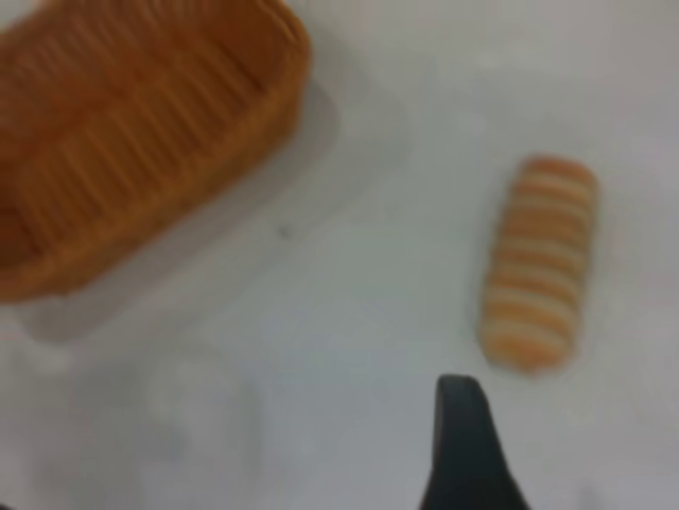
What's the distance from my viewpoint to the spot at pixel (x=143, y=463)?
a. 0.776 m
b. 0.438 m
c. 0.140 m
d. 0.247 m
b
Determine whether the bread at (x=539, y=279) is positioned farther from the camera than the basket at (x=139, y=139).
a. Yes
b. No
b
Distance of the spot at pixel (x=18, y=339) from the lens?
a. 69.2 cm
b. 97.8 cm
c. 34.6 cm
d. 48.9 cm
d
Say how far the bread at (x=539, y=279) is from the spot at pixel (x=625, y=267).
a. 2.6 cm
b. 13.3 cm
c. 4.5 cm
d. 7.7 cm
d
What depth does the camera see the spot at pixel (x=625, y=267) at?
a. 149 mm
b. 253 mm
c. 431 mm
c
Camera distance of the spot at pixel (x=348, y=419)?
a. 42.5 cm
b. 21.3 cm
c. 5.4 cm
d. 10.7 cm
a
